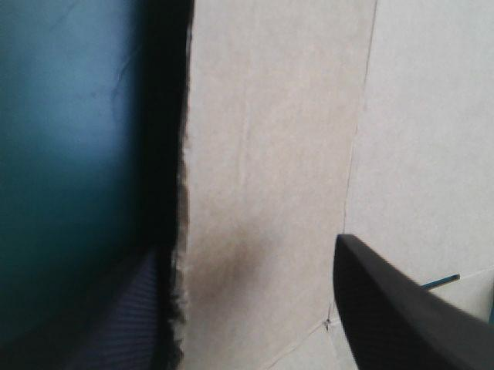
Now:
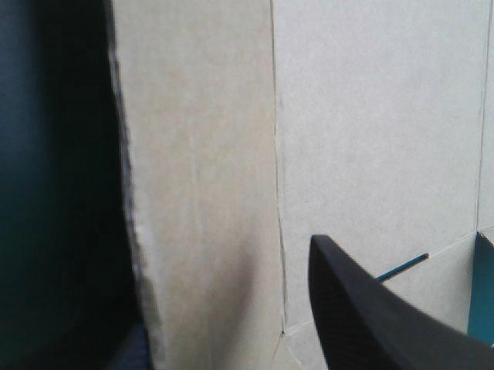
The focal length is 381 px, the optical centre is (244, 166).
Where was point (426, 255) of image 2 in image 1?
[457, 276]
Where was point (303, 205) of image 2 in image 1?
[366, 205]
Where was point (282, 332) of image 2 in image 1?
[328, 320]
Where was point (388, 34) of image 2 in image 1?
[460, 62]
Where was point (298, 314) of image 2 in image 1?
hidden
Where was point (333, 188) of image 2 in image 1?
[392, 194]
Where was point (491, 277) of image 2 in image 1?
out of view
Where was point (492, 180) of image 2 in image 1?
out of view
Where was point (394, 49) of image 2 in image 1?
[462, 77]
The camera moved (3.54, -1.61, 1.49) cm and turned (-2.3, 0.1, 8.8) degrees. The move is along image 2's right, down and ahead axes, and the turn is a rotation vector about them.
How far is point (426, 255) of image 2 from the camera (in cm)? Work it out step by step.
In image 1: (457, 276)
Lens distortion: small
Corrected for the turn = (457, 276) rotated by (2.3, -0.1, -8.8) degrees = (467, 226)
Shift in x = 467 - 426 = 41 px
Pixels from centre = 467 - 244 = 223 px
Depth = (focal length × move right - pixels from centre × move ahead) / shift = (381 × 3.54 - 223 × 1.49) / 41 = (1348.74 - 332.27) / 41 = 1016.47 / 41 = 24.8 cm
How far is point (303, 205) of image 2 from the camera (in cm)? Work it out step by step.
In image 1: (366, 205)
Lens distortion: small
Corrected for the turn = (366, 205) rotated by (2.3, -0.1, -8.8) degrees = (368, 171)
Shift in x = 368 - 303 = 65 px
Pixels from centre = 368 - 244 = 124 px
Depth = (focal length × move right - pixels from centre × move ahead) / shift = (381 × 3.54 - 124 × 1.49) / 65 = (1348.74 - 184.76) / 65 = 1163.98 / 65 = 17.9 cm
